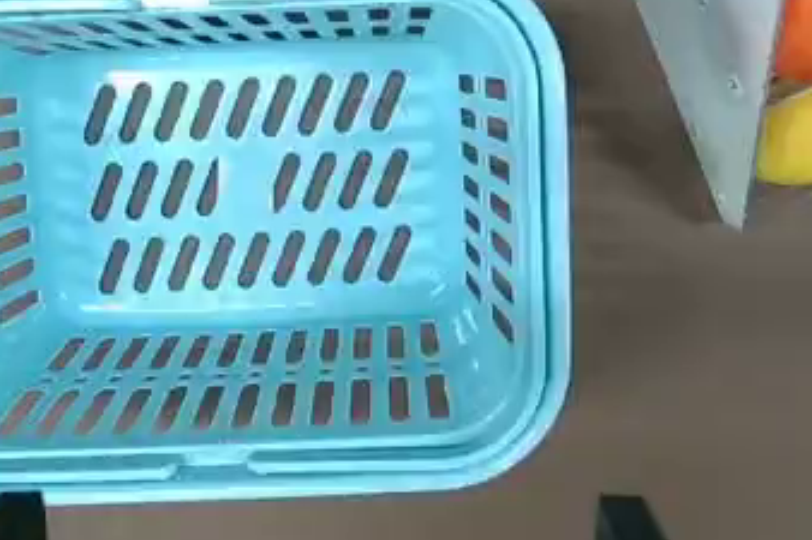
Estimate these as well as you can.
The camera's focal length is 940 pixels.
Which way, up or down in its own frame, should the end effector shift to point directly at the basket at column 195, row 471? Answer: Move the gripper down.
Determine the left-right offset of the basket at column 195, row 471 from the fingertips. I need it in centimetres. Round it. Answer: About 8 centimetres left.
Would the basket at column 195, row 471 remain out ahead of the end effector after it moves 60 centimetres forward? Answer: No.
